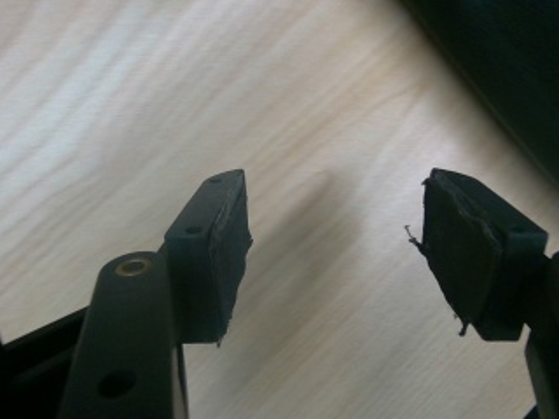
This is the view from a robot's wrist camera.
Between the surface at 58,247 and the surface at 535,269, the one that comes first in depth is the surface at 535,269.
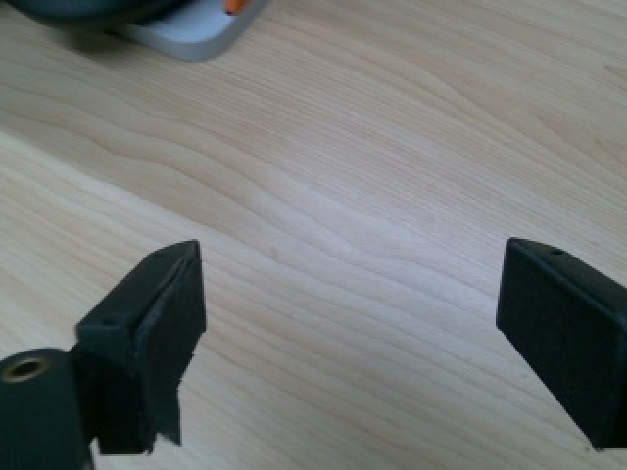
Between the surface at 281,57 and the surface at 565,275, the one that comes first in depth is the surface at 565,275.
